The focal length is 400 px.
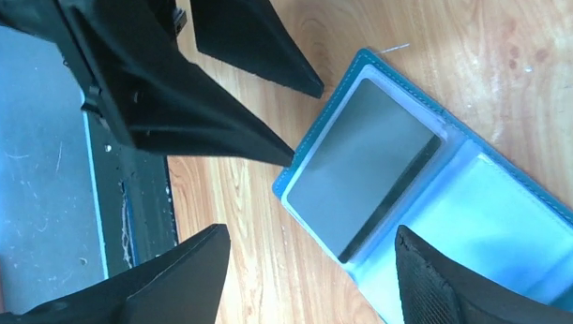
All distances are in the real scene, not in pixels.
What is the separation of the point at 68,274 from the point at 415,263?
0.47 metres

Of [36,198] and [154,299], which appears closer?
[154,299]

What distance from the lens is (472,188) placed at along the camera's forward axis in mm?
172

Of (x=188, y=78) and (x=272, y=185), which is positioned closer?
(x=188, y=78)

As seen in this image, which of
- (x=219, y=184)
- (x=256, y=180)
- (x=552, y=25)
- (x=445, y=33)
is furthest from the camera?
(x=219, y=184)

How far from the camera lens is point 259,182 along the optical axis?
0.28m

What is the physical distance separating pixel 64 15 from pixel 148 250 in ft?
0.84

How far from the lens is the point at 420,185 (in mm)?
188

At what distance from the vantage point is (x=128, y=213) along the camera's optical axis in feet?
1.26

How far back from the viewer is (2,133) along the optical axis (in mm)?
607

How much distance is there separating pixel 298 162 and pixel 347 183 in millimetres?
36

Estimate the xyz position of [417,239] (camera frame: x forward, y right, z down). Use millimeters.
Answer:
(121, 41, 24)

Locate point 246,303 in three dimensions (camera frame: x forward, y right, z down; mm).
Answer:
(285, -28, 101)

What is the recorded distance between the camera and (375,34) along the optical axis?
0.21 m

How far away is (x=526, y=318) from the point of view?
61 mm

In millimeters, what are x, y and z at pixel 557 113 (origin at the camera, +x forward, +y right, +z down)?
(158, 113, -20)

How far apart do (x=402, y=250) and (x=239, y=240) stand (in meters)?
0.18

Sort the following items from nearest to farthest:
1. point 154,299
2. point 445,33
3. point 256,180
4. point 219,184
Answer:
1. point 154,299
2. point 445,33
3. point 256,180
4. point 219,184

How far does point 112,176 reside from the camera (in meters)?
0.40

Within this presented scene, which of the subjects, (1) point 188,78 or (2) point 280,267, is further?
(2) point 280,267

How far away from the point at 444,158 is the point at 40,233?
520 millimetres

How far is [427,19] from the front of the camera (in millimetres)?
196

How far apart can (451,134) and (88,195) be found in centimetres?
38.1
